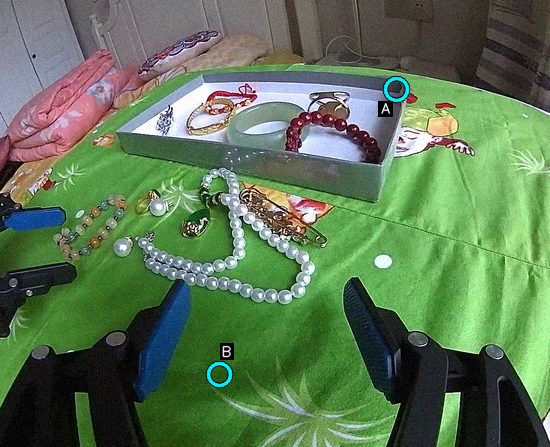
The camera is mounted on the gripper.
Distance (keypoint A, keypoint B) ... 12.1 inches
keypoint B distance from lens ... 4.8 inches
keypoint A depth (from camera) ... 10.2 inches
